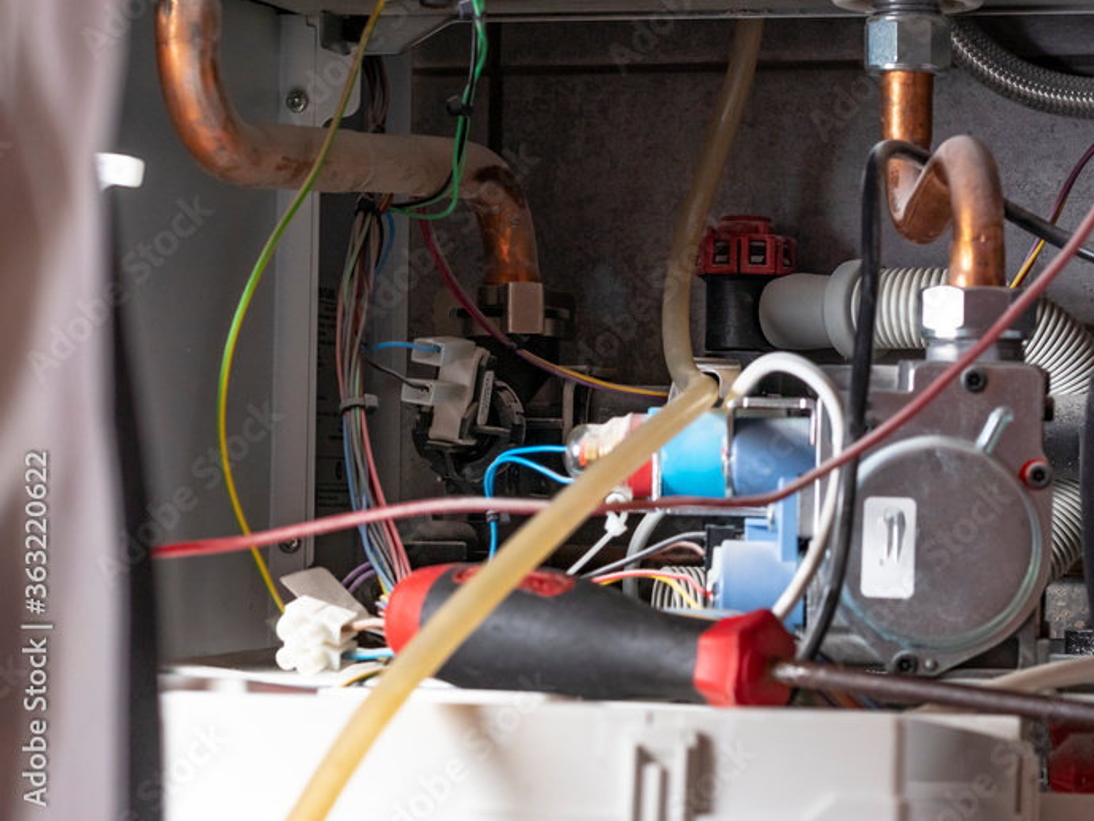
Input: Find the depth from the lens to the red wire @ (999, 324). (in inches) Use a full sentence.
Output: The distance from the camera to the red wire @ (999, 324) is 19.7 in.
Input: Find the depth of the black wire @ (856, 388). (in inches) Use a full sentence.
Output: The distance from the camera to the black wire @ (856, 388) is 20.2 in.
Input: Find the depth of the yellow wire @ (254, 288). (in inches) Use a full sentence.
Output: The distance from the camera to the yellow wire @ (254, 288) is 23.9 in.
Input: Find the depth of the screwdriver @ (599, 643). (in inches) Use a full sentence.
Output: The distance from the camera to the screwdriver @ (599, 643) is 18.8 in.
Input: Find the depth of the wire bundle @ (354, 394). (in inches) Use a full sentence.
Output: The distance from the camera to the wire bundle @ (354, 394) is 25.1 in.
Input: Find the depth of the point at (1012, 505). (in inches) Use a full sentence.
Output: The distance from the camera to the point at (1012, 505) is 20.0 in.
